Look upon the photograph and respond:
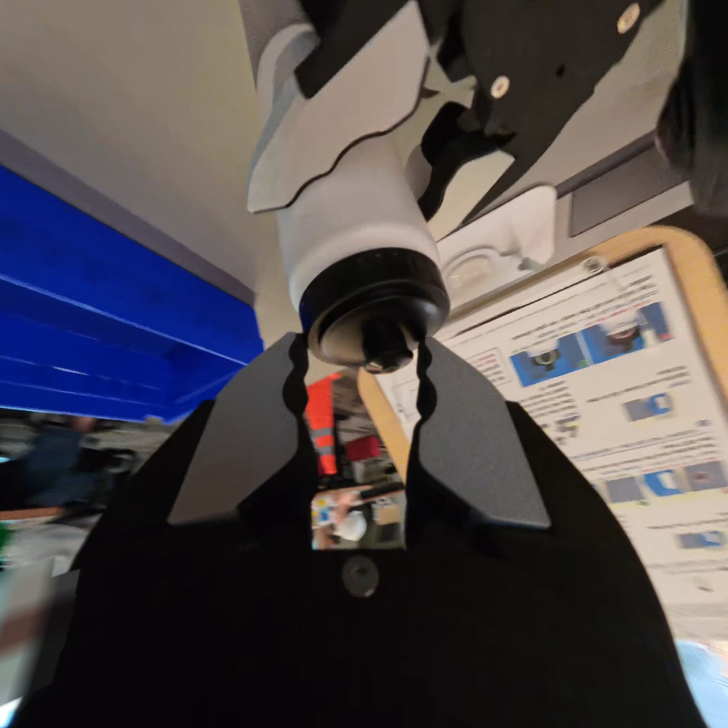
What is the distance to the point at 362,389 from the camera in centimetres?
38.8

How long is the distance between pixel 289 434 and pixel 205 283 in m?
0.339

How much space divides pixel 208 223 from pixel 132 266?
7.8 cm

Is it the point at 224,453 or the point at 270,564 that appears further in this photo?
the point at 224,453

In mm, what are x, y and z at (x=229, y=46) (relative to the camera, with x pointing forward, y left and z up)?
(192, 84, 200)

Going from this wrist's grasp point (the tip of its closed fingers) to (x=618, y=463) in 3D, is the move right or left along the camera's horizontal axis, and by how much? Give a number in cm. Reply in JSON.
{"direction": "right", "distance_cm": 25.5}

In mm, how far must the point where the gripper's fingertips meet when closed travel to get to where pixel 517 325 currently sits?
225

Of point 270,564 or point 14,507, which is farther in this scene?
point 14,507

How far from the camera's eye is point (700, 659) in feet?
8.650

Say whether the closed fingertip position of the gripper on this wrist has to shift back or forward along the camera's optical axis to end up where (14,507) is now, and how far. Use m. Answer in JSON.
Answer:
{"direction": "forward", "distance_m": 1.061}

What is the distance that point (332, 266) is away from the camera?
11.6 centimetres

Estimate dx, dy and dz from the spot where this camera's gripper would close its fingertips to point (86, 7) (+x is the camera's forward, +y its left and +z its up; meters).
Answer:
(0.024, 0.151, 0.184)

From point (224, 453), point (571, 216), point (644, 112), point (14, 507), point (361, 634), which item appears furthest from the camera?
point (14, 507)

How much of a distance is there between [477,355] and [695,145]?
266 mm

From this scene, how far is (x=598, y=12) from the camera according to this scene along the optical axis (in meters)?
0.098

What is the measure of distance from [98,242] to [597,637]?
14.31 inches

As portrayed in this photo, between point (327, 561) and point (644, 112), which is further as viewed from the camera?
point (644, 112)

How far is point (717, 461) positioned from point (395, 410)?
0.301 meters

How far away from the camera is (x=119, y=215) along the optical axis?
0.269m

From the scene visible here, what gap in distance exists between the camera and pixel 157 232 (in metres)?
0.291

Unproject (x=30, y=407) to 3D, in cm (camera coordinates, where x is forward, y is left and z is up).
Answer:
(33.0, 36.0, -4.7)

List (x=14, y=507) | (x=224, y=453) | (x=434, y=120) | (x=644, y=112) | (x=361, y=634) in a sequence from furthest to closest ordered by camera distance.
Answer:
(x=14, y=507) → (x=644, y=112) → (x=434, y=120) → (x=224, y=453) → (x=361, y=634)

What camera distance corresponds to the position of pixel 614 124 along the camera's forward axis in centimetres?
29.4

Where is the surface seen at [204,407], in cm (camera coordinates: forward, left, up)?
(8.7, 4.6, -1.2)

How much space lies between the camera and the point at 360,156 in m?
0.131

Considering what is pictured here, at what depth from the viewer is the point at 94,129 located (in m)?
0.213

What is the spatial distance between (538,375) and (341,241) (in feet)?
0.910
